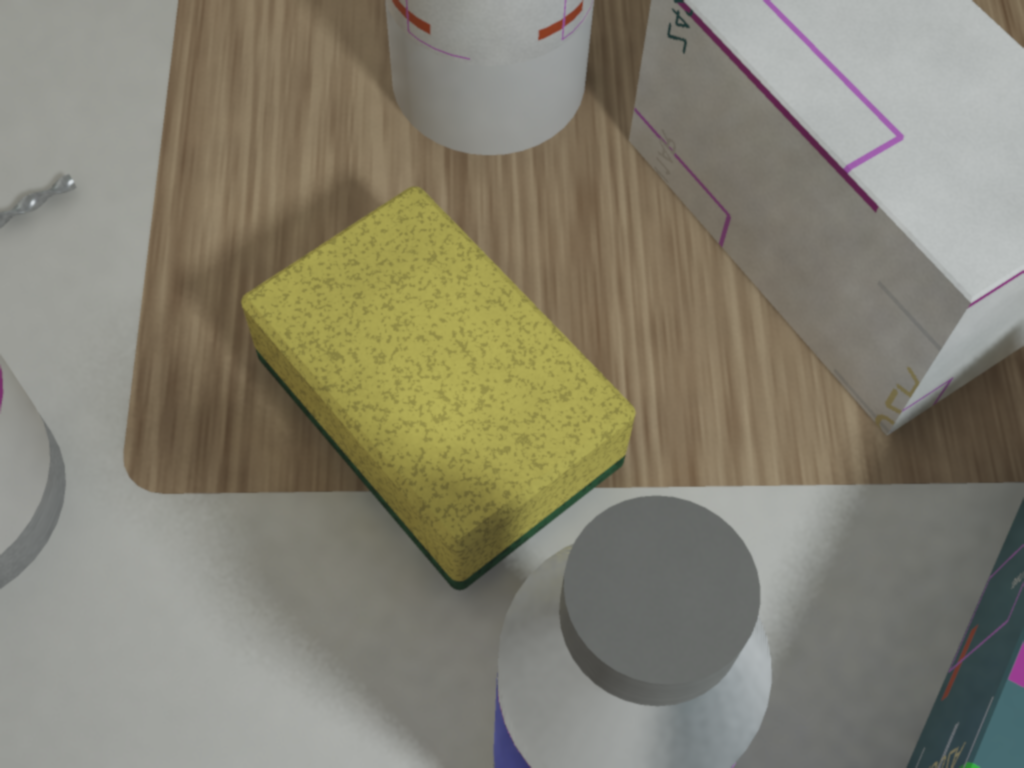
(1) Looking at this photo, what's the depth of the bottle seen at column 635, row 646?
1) 19.8 cm 2) 29.8 cm 3) 67.4 cm 4) 44.8 cm
Solution: 1
(2) I'd like the distance from the camera to pixel column 827, row 7.
1) 33.6 cm 2) 15.6 cm
Solution: 1
(3) For this image, determine the depth of the sponge seen at column 439, row 384.
1) 68.3 cm 2) 32.9 cm
Solution: 2
(4) Let me know the depth of pixel column 603, row 753.
1) 22.0 cm 2) 33.3 cm
Solution: 1
(5) Pixel column 469, row 576 is how far from the camera?
1) 15.6 cm 2) 33.1 cm
Solution: 2
(6) Pixel column 987, row 206: less than 70 cm from camera?
1) Yes 2) No
Solution: 1
(7) Let me know the depth of pixel column 745, row 612.
1) 14.0 cm 2) 20.1 cm
Solution: 2
(8) How far is pixel column 195, row 704 from me, looking through this camera?
1) 62.1 cm 2) 32.3 cm 3) 119.2 cm 4) 16.8 cm
Solution: 2
